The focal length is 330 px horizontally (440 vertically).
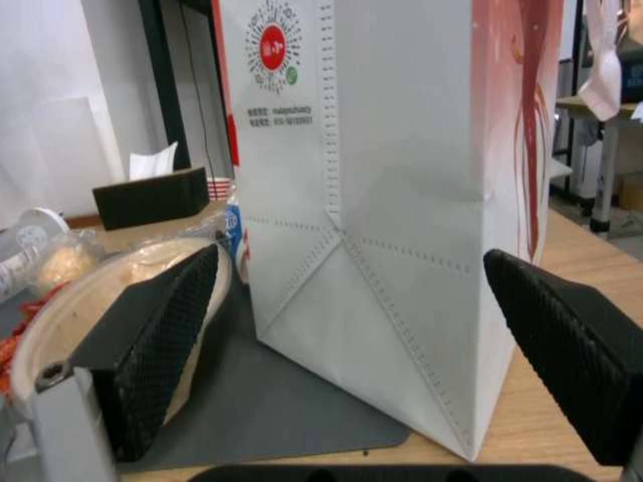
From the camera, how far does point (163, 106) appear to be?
34.89 inches

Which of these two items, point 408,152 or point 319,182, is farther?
point 319,182

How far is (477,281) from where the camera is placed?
5.88 inches

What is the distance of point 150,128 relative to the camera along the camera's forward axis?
0.92 m

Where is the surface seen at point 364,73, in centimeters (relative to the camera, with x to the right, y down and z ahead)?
(2.2, -6.5, 16.2)

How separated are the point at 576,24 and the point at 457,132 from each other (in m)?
2.94

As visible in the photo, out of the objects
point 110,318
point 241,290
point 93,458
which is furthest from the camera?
point 241,290

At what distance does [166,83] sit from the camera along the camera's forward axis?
2.892 ft

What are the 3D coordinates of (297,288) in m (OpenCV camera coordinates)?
(-0.017, 0.024, 0.237)

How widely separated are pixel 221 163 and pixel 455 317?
130.5 cm

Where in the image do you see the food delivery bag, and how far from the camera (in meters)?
(395,201), 0.167 meters

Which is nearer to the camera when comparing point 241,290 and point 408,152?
point 408,152

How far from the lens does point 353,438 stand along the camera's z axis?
203 millimetres

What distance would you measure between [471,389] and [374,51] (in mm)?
136

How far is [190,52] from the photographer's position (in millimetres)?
1119

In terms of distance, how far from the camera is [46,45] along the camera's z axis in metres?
0.75

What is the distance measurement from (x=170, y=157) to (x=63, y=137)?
25.0 centimetres

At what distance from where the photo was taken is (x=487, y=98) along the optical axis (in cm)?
13.3
